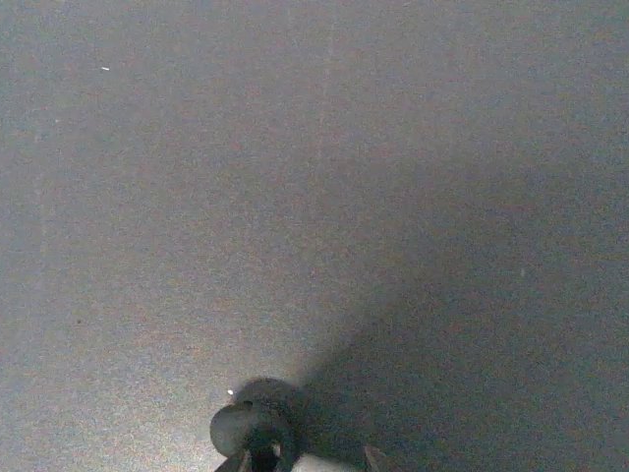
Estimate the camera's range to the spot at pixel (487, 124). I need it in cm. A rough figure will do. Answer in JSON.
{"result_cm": 12}
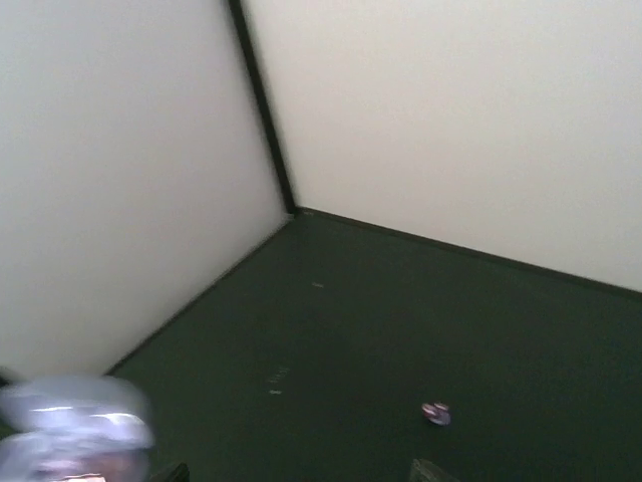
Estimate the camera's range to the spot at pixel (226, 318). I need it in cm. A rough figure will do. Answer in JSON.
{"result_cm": 76}
